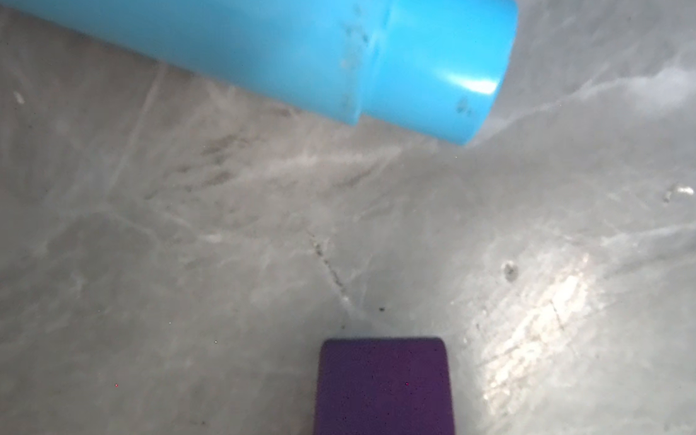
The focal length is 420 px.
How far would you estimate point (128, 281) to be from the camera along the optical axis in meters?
0.101

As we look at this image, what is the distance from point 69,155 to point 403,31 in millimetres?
79

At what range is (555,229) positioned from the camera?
0.306 feet

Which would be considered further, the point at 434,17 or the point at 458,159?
the point at 458,159

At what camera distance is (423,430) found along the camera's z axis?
0.277 ft

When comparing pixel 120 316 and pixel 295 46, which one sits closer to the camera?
pixel 295 46

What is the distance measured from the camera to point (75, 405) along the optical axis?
10.5cm

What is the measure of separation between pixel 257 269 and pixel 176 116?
0.036m

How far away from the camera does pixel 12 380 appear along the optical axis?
10.5cm

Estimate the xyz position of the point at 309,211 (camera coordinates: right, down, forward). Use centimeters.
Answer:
(-0.8, -0.1, 9.7)

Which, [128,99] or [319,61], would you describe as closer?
[319,61]

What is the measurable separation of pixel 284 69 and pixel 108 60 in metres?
0.050

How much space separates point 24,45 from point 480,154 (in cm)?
10.0

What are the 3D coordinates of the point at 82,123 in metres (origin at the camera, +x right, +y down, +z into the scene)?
(-0.058, -0.019, 0.098)

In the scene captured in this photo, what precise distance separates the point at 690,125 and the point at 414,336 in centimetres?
7.5

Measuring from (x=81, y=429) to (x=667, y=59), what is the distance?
156 mm

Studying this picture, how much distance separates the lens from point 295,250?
0.098m

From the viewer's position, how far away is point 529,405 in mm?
98

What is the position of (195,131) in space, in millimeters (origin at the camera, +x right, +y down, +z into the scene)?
(-33, -17, 97)

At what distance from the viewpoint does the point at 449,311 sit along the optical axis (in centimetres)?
9.7

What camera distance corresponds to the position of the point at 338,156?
0.312 ft
